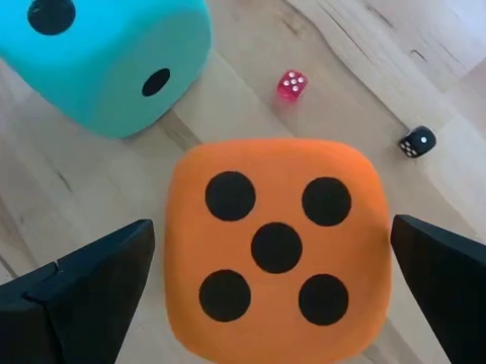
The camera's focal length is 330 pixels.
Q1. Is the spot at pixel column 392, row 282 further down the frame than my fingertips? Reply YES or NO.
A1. YES.

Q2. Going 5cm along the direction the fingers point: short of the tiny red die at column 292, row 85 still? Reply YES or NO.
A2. YES.

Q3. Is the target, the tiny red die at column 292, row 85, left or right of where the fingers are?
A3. I'd say right.

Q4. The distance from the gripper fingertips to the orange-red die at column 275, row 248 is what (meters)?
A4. My estimate: 0.004m.

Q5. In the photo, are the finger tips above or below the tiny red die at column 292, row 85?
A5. In the photo, the finger tips are below the tiny red die at column 292, row 85.

